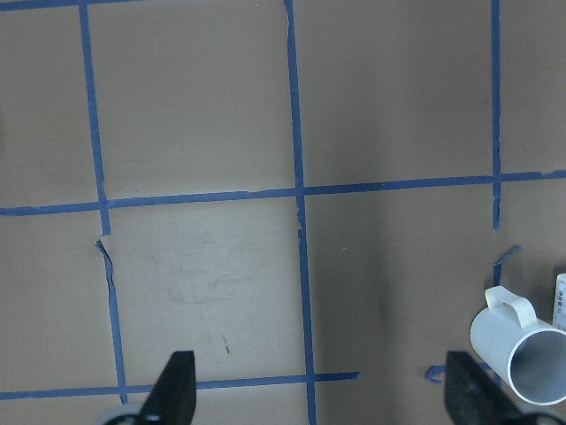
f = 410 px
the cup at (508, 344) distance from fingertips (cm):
36.5
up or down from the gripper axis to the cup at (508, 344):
down
